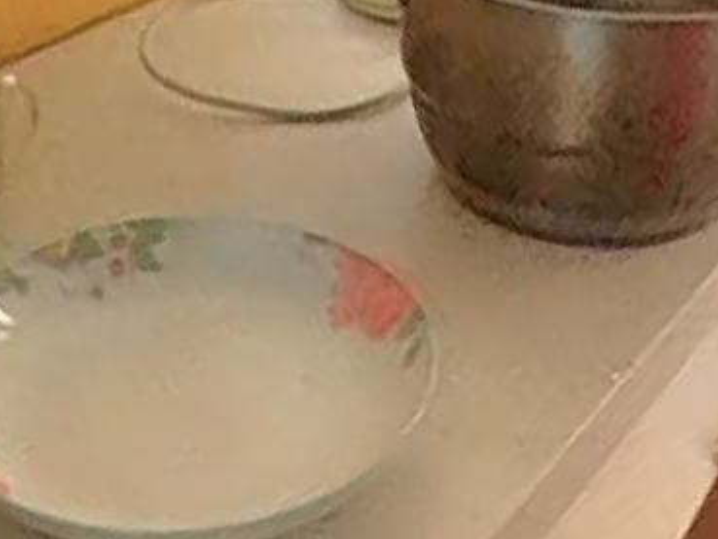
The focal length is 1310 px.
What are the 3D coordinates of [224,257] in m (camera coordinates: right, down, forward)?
(-0.065, -0.006, 0.640)

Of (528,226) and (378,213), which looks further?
(378,213)

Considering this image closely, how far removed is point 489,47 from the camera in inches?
25.57

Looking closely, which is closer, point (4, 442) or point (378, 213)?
point (4, 442)

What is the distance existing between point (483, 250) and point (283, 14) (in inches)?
12.88

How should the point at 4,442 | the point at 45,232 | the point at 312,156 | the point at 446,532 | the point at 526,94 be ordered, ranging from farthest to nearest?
the point at 312,156
the point at 45,232
the point at 526,94
the point at 4,442
the point at 446,532

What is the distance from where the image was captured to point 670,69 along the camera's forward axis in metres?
0.624

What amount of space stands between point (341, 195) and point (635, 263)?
0.230 meters

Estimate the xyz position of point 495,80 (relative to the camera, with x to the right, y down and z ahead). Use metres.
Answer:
(0.069, -0.095, 0.660)

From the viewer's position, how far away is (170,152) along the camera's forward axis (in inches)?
30.41

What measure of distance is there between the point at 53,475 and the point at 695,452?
1.748 feet

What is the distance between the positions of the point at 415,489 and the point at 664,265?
0.223 meters

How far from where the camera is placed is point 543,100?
2.147 ft

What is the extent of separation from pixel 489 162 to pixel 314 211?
19.0cm

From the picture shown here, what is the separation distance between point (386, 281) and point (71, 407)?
0.155m

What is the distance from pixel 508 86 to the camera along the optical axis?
0.659 meters

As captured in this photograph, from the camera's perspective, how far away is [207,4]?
2.983 ft

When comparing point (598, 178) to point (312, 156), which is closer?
point (598, 178)

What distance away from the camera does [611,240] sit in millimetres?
689

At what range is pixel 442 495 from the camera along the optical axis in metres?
0.539

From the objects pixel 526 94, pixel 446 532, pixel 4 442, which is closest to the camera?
pixel 446 532

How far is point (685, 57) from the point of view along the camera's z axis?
24.47 inches

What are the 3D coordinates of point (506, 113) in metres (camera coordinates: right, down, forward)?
(0.075, -0.079, 0.669)
